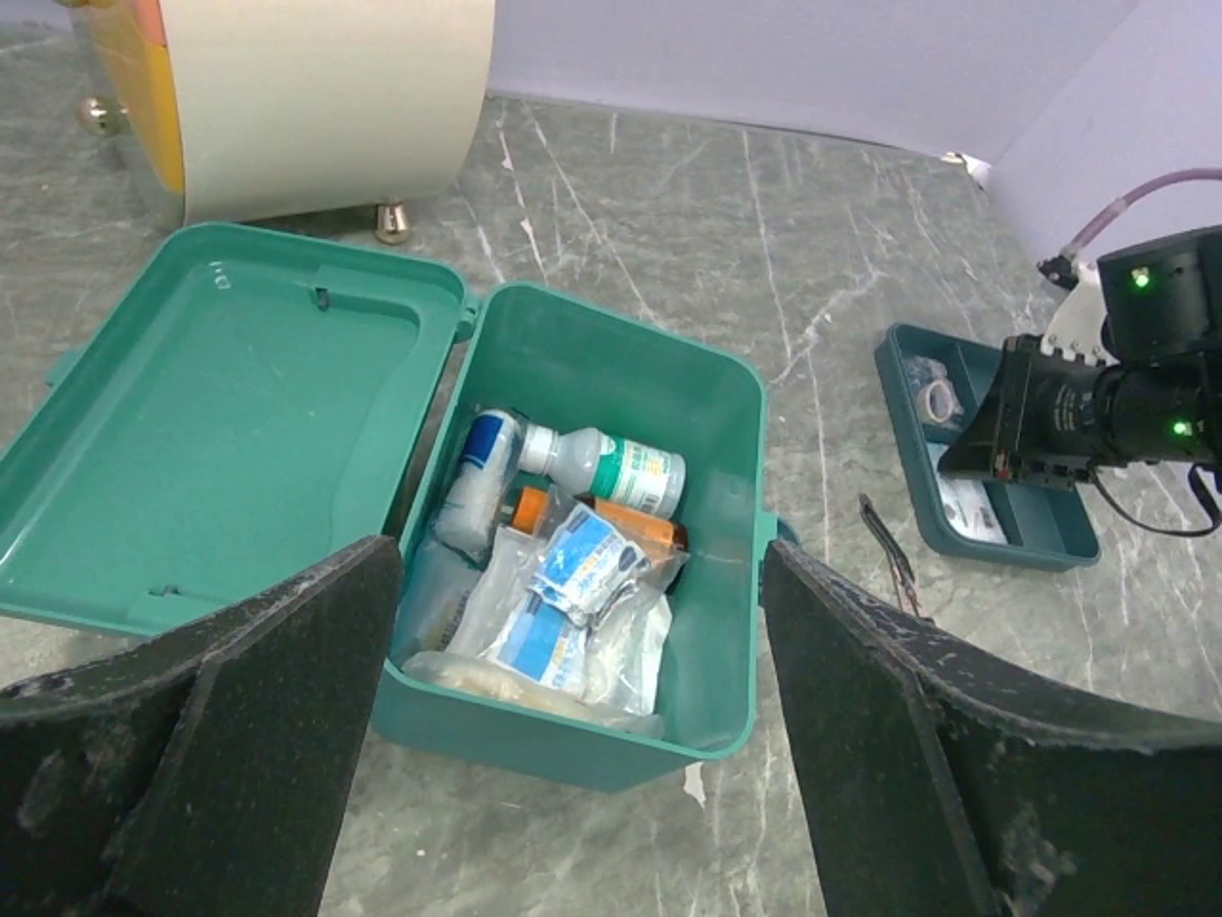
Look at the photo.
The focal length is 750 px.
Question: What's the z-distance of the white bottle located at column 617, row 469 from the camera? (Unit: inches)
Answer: 17.5 inches

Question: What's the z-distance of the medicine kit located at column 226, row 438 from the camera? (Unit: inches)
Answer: 13.3 inches

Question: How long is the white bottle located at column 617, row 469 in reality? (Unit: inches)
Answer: 3.9 inches

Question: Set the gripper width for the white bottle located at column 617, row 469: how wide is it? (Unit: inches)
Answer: 1.4 inches

